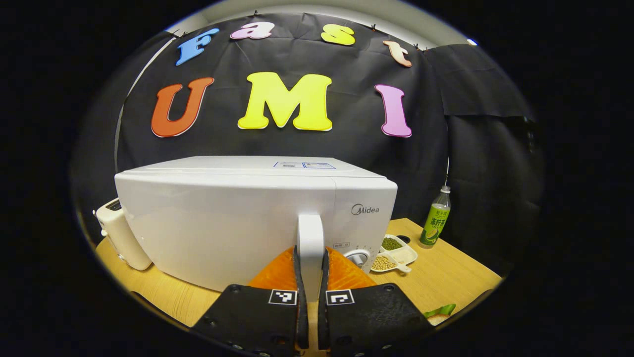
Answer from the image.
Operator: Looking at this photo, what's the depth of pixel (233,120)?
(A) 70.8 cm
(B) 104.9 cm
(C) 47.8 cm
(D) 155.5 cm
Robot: C
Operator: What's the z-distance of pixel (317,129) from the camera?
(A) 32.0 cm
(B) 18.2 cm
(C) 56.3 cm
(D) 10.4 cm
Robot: C
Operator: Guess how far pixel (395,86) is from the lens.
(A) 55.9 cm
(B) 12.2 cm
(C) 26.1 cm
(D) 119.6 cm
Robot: A
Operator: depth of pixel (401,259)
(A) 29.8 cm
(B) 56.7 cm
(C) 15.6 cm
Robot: A
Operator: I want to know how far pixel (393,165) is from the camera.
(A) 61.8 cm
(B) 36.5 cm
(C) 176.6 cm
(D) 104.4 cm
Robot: A
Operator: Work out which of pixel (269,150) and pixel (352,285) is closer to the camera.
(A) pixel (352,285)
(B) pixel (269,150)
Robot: A
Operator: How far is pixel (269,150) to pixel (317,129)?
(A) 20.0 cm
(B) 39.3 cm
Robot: A
